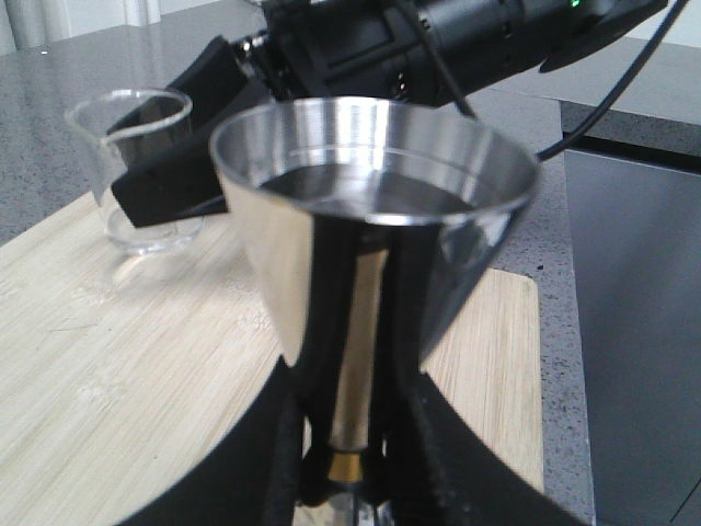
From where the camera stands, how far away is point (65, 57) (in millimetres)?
646

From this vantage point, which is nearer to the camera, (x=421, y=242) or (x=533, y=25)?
(x=421, y=242)

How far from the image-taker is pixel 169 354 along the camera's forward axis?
0.765 ft

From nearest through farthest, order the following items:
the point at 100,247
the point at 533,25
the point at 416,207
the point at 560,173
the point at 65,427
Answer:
the point at 416,207 < the point at 65,427 < the point at 533,25 < the point at 100,247 < the point at 560,173

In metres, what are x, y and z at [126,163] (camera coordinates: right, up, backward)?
(-0.091, 0.031, -0.220)

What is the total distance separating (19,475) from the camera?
0.597 ft

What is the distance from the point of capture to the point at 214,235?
1.035ft

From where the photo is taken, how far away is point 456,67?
0.247 metres

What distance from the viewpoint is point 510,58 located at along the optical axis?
256 millimetres

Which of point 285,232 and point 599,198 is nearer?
point 285,232

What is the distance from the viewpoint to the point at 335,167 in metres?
0.106

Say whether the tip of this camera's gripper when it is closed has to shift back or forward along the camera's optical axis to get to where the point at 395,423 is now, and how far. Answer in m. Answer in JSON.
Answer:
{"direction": "back", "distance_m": 0.030}

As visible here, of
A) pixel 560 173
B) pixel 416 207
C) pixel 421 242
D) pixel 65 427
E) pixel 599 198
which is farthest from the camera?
pixel 599 198

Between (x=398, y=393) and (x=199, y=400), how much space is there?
152mm

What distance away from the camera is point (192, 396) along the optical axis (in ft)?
0.707

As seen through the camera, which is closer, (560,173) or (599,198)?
(560,173)

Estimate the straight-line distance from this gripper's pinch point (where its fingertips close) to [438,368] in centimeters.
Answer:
13.3

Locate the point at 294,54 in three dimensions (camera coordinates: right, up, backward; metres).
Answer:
(-0.024, 0.079, -0.229)

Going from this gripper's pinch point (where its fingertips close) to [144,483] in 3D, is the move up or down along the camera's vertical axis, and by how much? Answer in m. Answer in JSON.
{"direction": "down", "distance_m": 0.049}

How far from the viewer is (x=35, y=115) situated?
0.492 m

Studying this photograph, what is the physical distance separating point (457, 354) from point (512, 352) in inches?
1.06

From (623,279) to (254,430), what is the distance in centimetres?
77.3

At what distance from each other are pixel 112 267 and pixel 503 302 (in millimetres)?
205

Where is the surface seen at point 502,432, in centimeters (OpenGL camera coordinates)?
(6.0, -7.5, -21.5)

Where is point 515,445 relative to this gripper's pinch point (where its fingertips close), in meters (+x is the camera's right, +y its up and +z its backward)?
(0.064, -0.046, -0.094)

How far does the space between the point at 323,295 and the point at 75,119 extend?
19.9 cm

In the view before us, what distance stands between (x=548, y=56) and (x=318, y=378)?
242 millimetres
